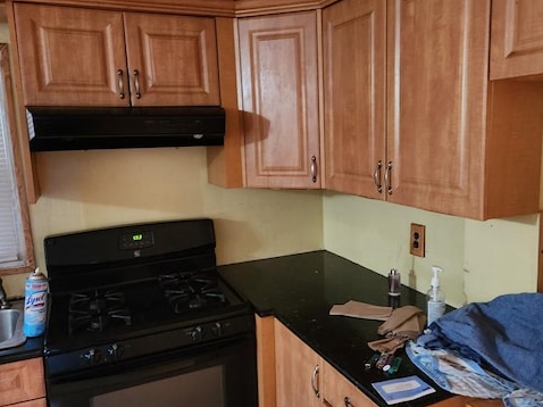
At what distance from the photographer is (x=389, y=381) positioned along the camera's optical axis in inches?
50.8

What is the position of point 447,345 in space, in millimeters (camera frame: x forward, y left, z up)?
(1359, -503, -405)

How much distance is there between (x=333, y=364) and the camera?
1441 millimetres

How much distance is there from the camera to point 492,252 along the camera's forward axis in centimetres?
149

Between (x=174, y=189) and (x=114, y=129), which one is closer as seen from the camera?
(x=114, y=129)

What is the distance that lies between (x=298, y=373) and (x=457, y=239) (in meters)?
0.75

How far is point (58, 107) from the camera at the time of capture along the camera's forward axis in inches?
71.4

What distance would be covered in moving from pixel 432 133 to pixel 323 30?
734mm

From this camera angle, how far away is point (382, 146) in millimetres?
1608

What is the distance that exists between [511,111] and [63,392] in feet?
5.46

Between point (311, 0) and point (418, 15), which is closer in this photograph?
point (418, 15)

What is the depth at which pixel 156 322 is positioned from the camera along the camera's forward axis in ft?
5.94

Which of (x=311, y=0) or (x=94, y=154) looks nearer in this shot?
(x=311, y=0)

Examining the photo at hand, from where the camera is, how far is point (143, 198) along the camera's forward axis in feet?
7.64

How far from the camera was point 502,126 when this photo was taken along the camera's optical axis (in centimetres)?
123

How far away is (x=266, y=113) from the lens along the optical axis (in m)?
2.04

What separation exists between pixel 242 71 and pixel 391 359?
4.22 feet

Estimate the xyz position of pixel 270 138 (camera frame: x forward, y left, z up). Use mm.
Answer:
(2054, 0, 275)

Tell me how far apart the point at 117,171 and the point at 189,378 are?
99 centimetres

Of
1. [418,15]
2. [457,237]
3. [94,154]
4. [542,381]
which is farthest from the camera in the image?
[94,154]

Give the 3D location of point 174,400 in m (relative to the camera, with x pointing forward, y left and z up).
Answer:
(1.84, 0.36, -0.73)

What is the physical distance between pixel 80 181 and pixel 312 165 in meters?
1.04

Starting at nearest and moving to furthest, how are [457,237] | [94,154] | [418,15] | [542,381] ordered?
[542,381]
[418,15]
[457,237]
[94,154]
